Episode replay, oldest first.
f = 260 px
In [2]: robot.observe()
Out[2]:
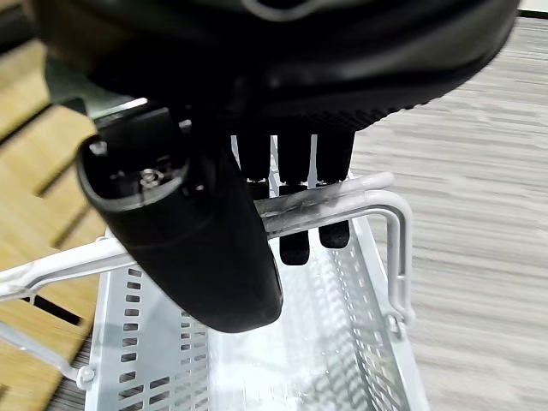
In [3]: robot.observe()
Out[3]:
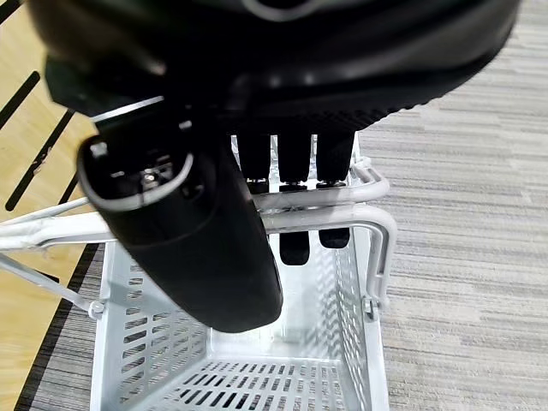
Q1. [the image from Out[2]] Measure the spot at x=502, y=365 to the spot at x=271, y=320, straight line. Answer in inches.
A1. ~26.8 inches

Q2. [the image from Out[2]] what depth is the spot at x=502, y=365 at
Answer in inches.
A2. I'd estimate 20.3 inches.

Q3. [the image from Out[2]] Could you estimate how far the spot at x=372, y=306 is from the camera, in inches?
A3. Estimated at 8.5 inches.

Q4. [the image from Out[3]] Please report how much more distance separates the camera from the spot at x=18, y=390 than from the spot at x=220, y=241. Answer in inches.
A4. Something like 15.6 inches.

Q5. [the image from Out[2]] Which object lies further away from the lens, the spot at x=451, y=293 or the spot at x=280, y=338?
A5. The more distant is the spot at x=451, y=293.

